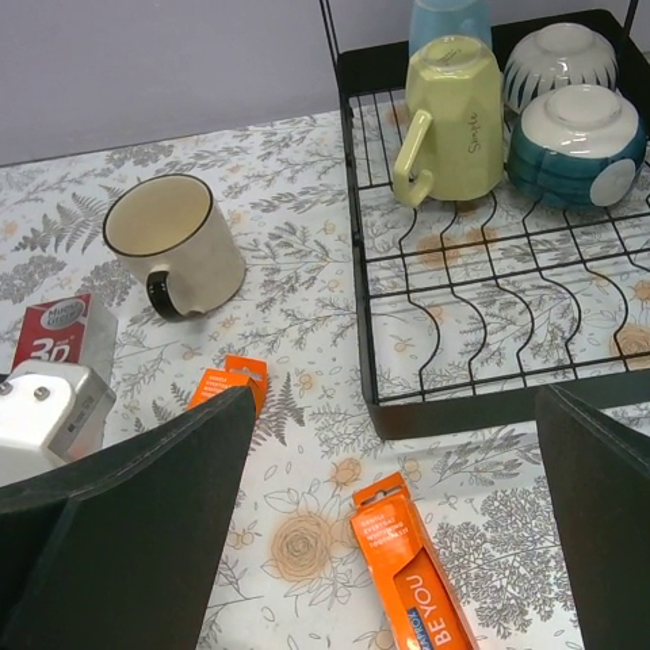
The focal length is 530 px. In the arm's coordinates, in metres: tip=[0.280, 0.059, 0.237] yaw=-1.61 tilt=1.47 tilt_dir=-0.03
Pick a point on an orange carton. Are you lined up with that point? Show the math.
Orange carton: at (419, 599)
Going straight down, the gripper lands at: (438, 557)
Offset right in the picture: about -0.012 m
Offset up in the picture: about -0.023 m
Picture right, in the arm's axes = (cos(yaw), sin(yaw)) = (cos(-1.61), sin(-1.61)) = (-0.039, -0.999)
Picture up, in the arm's axes = (-sin(yaw), cos(yaw)) = (0.999, -0.039)
Move = offset right * picture right + offset up * picture up = -0.012 * (-0.039, -0.999) + (-0.023) * (0.999, -0.039) = (-0.023, 0.013) m
Target = tip + move = (0.280, 0.059) + (-0.023, 0.013) = (0.257, 0.072) m
Distance to move = sqrt((-0.023)^2 + 0.013^2) = 0.026 m
Lined up (within 0.02 m)? 0.026 >= 0.02, so no
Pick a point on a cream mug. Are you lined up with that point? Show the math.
Cream mug: at (167, 230)
Going straight down, the gripper lands at: (438, 557)
Offset right in the picture: about -0.215 m
Offset up in the picture: about 0.254 m
Picture right, in the arm's axes = (cos(yaw), sin(yaw)) = (cos(-1.61), sin(-1.61)) = (-0.039, -0.999)
Picture up, in the arm's axes = (-sin(yaw), cos(yaw)) = (0.999, -0.039)
Move = offset right * picture right + offset up * picture up = -0.215 * (-0.039, -0.999) + 0.254 * (0.999, -0.039) = (0.262, 0.205) m
Target = tip + move = (0.280, 0.059) + (0.262, 0.205) = (0.542, 0.264) m
Distance to move = sqrt(0.262^2 + 0.205^2) = 0.333 m
Lined up (within 0.02 m)? 0.333 >= 0.02, so no
